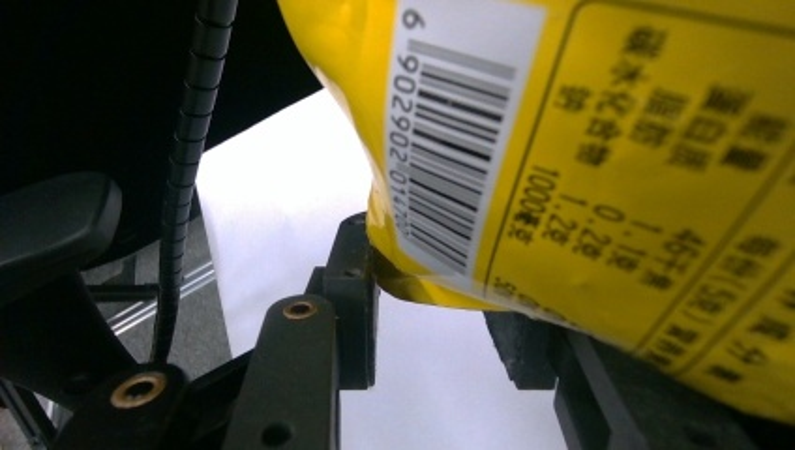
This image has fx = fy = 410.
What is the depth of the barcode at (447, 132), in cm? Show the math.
Physical span ≈ 3.0 cm
Opposite edges: (425, 251), (462, 54)
Span in the image = √((462 - 425)² + (251 - 54)²) = 200 px
Distance from the camera = focal length × physical span / span in the image = 410 × 3.0 / 200 = 6.2 cm
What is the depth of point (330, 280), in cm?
7.9
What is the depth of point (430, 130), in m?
0.07
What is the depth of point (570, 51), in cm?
5.0
